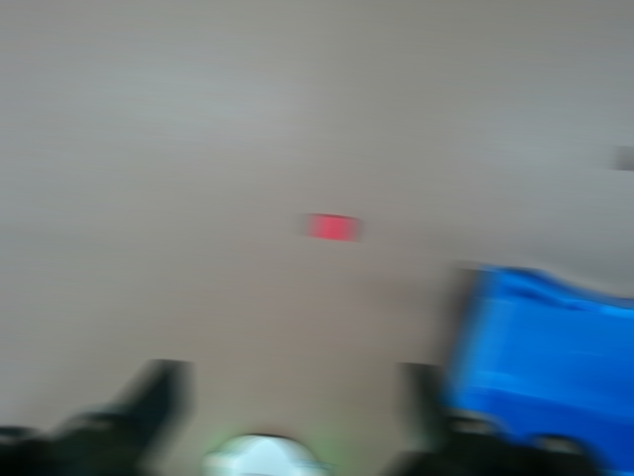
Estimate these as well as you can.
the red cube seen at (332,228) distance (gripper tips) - 449 mm
